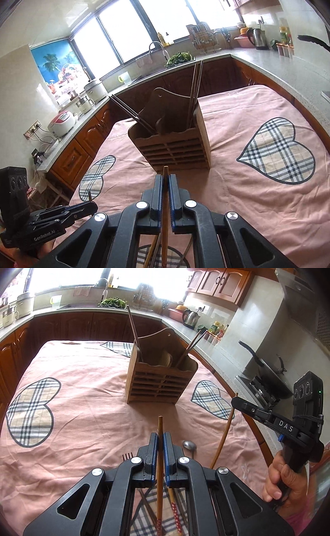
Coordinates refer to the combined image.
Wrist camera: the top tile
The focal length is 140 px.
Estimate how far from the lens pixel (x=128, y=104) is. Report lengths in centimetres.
154.4 centimetres
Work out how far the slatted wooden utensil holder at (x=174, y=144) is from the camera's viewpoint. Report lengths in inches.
10.3 inches
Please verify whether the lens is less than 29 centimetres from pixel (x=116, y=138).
no
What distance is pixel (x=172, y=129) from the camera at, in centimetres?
28.1 centimetres
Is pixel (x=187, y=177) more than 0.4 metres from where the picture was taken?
no
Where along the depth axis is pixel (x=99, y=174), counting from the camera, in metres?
0.431 metres
